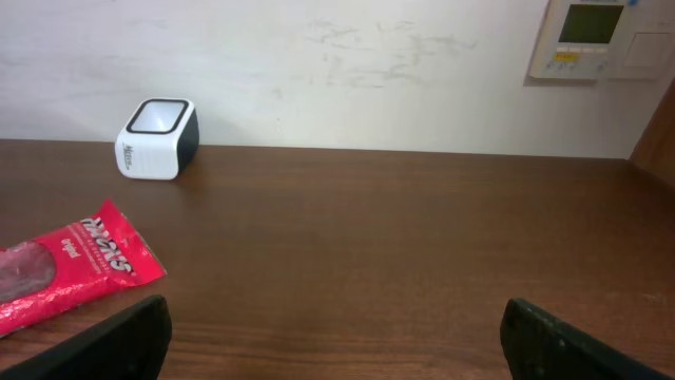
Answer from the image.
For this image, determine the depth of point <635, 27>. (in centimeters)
53.4
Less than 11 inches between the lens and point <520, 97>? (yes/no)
No.
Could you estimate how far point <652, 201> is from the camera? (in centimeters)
50.9
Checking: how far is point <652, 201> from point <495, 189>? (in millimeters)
233
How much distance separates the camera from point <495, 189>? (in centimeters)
52.0
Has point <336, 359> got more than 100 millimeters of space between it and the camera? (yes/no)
Yes.
